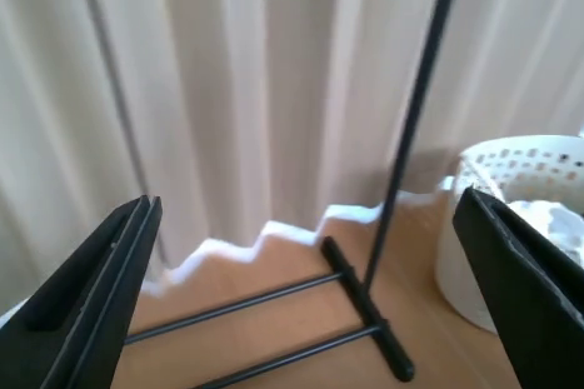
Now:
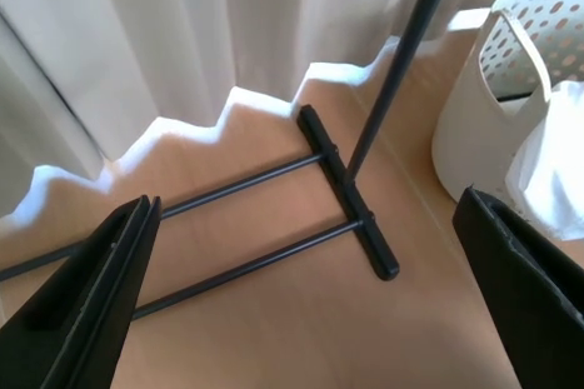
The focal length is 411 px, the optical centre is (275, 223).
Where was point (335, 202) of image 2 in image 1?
[355, 312]
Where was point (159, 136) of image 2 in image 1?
[207, 254]
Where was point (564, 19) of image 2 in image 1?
[521, 172]
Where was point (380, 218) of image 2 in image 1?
[395, 325]
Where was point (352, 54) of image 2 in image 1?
[362, 198]
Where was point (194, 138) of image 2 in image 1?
[235, 257]
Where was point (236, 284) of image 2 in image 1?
[266, 378]
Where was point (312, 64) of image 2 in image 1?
[331, 205]
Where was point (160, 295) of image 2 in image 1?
[194, 384]
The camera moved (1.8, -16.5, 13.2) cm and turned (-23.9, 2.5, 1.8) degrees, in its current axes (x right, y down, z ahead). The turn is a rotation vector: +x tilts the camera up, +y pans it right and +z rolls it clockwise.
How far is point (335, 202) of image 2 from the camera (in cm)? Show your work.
Match in image 1: (355, 312)
Lens distortion: small
With the camera's turn undone = (355, 312) rotated by (23.9, -2.5, -1.8) degrees = (336, 136)
Shift in y = 136 - 202 = -66 px
Pixels from centre = 136 - 223 = -87 px
Depth = (focal length · move down - pixels from centre · move ahead) / shift = (411 · (-16.5) - (-87) · 13.2) / (-66) = (-6781.5 - (-1148.4)) / (-66) = -5633.1 / (-66) = 85.4 cm
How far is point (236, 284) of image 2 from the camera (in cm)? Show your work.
Match in image 1: (266, 378)
Lens distortion: small
With the camera's turn undone = (266, 378) rotated by (23.9, -2.5, -1.8) degrees = (251, 200)
Shift in y = 200 - 284 = -84 px
Pixels from centre = 200 - 223 = -23 px
Depth = (focal length · move down - pixels from centre · move ahead) / shift = (411 · (-16.5) - (-23) · 13.2) / (-84) = (-6781.5 - (-303.6)) / (-84) = -6477.9 / (-84) = 77.1 cm
